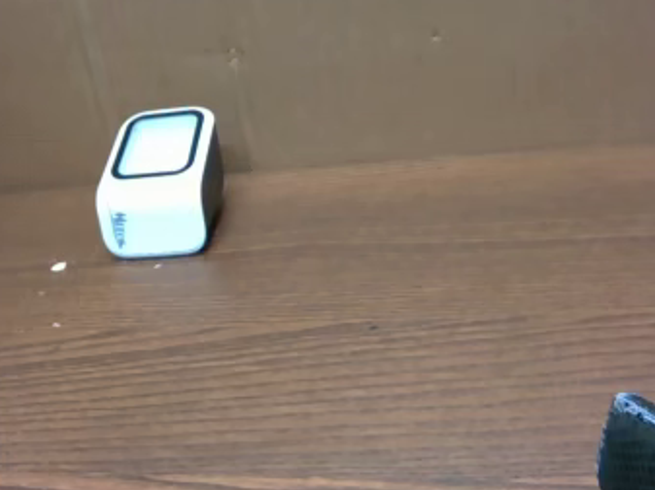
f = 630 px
Input: how far is the white barcode scanner at (162, 185) away from the gripper tips
Measure in m.
Output: ~0.422 metres
